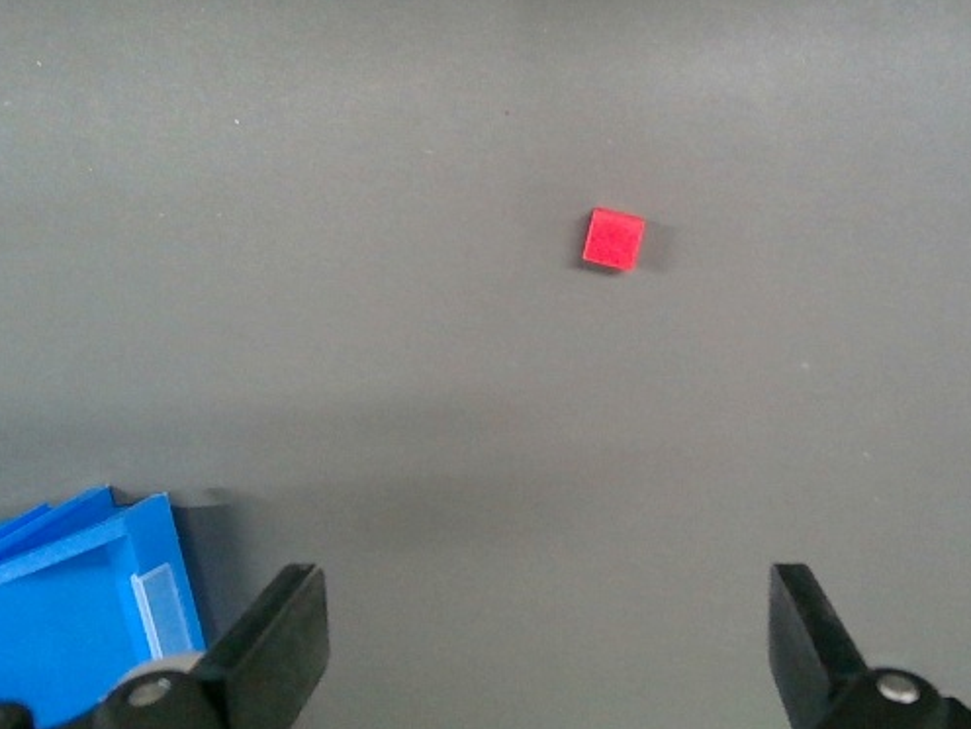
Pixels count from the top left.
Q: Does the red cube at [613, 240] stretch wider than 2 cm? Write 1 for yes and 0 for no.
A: 1
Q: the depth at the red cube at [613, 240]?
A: 53.6 cm or so.
